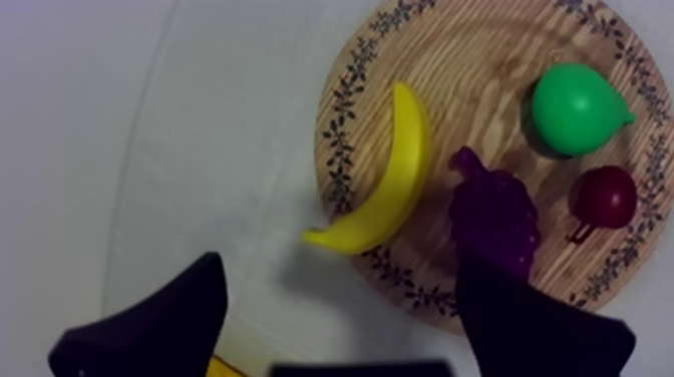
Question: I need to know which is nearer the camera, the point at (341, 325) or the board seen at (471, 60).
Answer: The board seen at (471, 60).

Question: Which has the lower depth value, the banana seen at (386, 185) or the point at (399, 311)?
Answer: The banana seen at (386, 185).

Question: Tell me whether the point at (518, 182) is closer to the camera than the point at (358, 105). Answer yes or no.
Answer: Yes.

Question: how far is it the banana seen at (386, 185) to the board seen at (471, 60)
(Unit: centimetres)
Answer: 13.1 cm.

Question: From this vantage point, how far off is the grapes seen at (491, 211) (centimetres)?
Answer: 26.2 cm.

